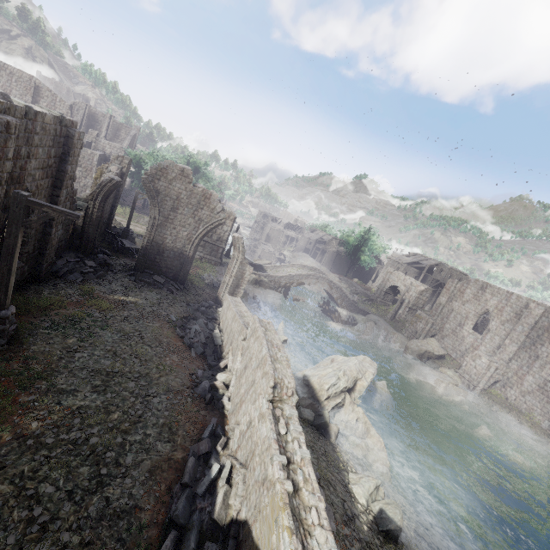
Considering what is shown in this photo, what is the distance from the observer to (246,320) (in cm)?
1305

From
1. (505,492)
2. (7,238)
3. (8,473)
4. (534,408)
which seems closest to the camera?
(8,473)

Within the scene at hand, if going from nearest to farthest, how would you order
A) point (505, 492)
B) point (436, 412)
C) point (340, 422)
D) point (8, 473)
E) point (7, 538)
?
1. point (7, 538)
2. point (8, 473)
3. point (340, 422)
4. point (505, 492)
5. point (436, 412)

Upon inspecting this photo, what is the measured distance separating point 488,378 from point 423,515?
67.9 feet

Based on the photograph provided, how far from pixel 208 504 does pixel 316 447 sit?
20.1ft

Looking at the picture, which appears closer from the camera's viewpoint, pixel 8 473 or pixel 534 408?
pixel 8 473

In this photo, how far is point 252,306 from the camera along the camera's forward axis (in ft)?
87.3

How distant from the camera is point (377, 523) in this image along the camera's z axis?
9133 mm

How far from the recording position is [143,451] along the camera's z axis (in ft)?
22.9

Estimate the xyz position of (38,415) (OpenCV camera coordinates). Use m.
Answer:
(-5.89, 3.50, 6.84)

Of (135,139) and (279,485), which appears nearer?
(279,485)

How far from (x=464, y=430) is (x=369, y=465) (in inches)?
542

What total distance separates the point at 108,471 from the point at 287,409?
168 inches

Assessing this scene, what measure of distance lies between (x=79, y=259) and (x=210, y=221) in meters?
7.79

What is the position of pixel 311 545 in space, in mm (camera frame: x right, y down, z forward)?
(563, 4165, 4238)

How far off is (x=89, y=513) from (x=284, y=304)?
27.8 m

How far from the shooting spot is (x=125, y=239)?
25.3 meters

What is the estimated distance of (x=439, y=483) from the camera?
15477 mm

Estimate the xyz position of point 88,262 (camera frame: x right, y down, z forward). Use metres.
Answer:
(-10.75, -0.72, 15.81)

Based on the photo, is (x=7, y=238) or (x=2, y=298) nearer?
(x=7, y=238)

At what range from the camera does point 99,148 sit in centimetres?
4931

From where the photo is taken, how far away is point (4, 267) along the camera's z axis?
7.74m

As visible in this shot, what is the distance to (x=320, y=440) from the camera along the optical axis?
11766mm
